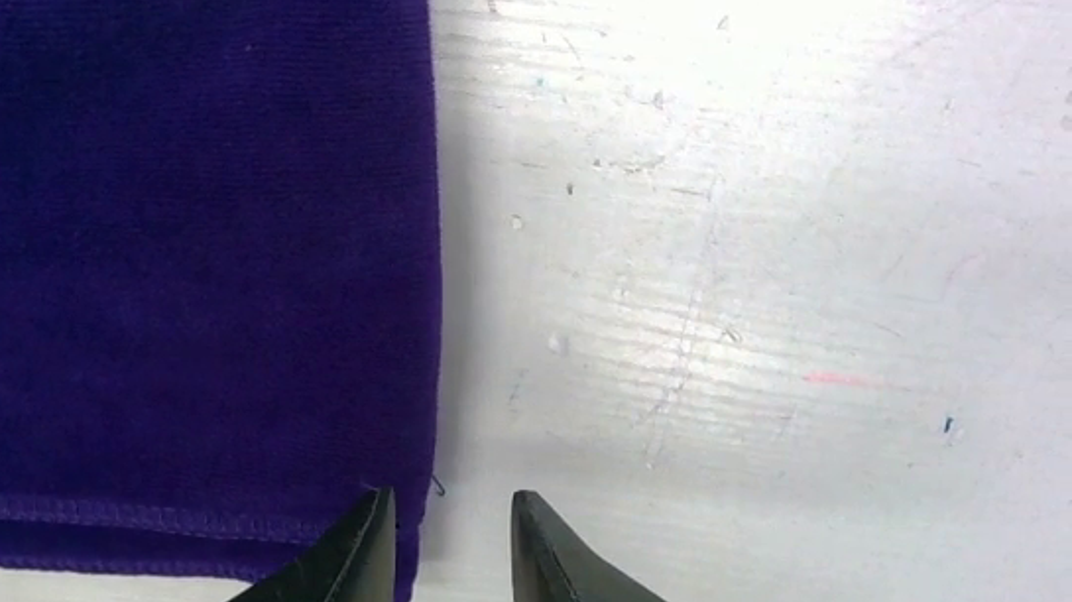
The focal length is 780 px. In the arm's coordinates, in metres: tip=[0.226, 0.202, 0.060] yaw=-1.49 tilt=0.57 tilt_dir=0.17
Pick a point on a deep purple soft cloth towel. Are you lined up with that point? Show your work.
Deep purple soft cloth towel: at (124, 178)
Where the gripper would land: (465, 426)
Offset right in the picture ≈ -0.069 m
Offset up in the picture ≈ 0.062 m
Picture right, in the arm's axes = (cos(yaw), sin(yaw)) = (cos(-1.49), sin(-1.49)) = (0.081, -0.997)
Picture up, in the arm's axes = (-sin(yaw), cos(yaw)) = (0.997, 0.081)
Move = offset right * picture right + offset up * picture up = -0.069 * (0.081, -0.997) + 0.062 * (0.997, 0.081) = (0.056, 0.074) m
Goal = tip + move = (0.226, 0.202) + (0.056, 0.074) = (0.282, 0.276) m
Distance to move = sqrt(0.056^2 + 0.074^2) = 0.093 m
Lined up (within 0.02 m)? 0.093 >= 0.02, so no
